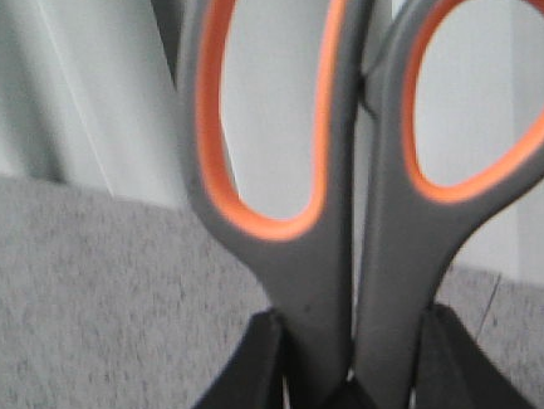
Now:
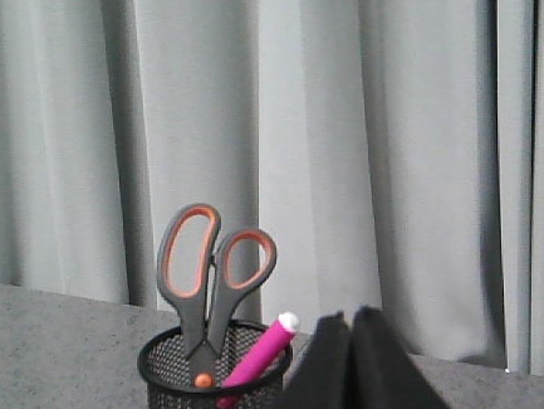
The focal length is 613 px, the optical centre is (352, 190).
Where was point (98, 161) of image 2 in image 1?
out of view
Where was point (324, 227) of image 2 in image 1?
[532, 95]
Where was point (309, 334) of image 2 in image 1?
[494, 273]
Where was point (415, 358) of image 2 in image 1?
out of view
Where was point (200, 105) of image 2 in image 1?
out of view
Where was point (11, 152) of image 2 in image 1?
out of view
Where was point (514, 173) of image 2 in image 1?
out of view
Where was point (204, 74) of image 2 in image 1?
out of view
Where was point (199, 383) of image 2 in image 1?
out of view
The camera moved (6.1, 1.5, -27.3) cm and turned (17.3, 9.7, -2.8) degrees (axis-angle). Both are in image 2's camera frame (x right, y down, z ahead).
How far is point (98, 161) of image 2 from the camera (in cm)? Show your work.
Match in image 1: out of view, so can't triangulate
Estimated depth ≈ 63.8 cm
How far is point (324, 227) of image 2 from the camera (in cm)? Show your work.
Match in image 1: (532, 95)
Lens distortion: small
With the camera's turn undone = (532, 95) rotated by (-17.3, -9.7, 2.8) degrees = (423, 288)
Disparity in x = 423 - 324 = 99 px
Pixels from centre = 423 - 352 = 71 px
Depth = (focal length × move right - pixels from centre × move ahead) / disparity = (613 × 6.1 - 71 × (-27.3)) / 99 = (3739.3 - (-1938.3)) / 99 = 5677.6 / 99 = 57.3 cm
